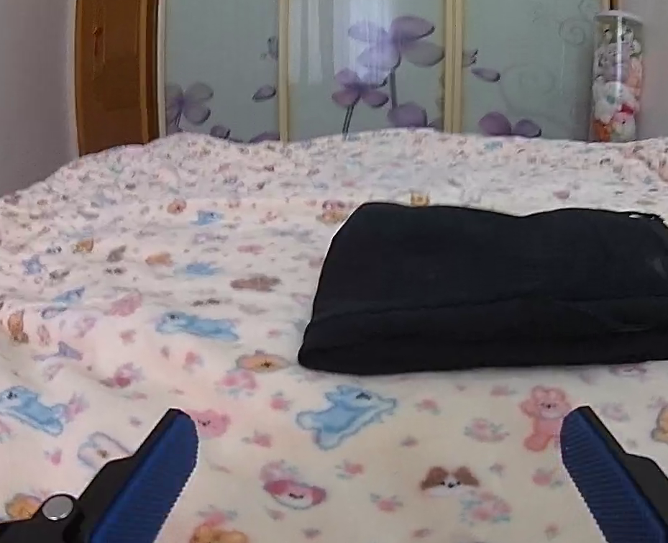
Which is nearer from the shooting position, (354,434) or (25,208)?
(354,434)

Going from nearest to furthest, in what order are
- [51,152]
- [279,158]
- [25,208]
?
[25,208] < [279,158] < [51,152]

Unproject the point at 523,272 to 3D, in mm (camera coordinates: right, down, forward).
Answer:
(130, 0, 284)

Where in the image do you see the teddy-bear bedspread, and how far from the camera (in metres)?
(108, 324), 0.269 metres

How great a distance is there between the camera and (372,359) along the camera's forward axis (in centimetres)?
23.7

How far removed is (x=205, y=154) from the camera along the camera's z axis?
1.020m

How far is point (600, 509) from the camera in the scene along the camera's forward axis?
0.075 metres

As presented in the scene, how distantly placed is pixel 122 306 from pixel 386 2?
2191mm

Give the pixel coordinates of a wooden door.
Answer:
[113,44]

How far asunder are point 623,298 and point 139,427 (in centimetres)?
28.1

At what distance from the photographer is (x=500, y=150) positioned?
102.8 centimetres

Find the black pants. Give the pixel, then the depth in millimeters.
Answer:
(518, 293), 238 millimeters

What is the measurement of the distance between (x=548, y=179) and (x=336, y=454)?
759 millimetres

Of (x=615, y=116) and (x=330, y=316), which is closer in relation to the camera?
(x=330, y=316)

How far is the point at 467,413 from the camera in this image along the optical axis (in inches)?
7.90

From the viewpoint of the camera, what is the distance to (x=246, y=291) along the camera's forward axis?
33.8cm

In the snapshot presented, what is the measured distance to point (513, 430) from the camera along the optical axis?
185mm

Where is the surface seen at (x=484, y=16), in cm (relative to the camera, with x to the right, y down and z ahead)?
(72.9, -132.0, 188.3)

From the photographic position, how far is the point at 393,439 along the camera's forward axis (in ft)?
0.617

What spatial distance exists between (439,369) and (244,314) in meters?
0.136
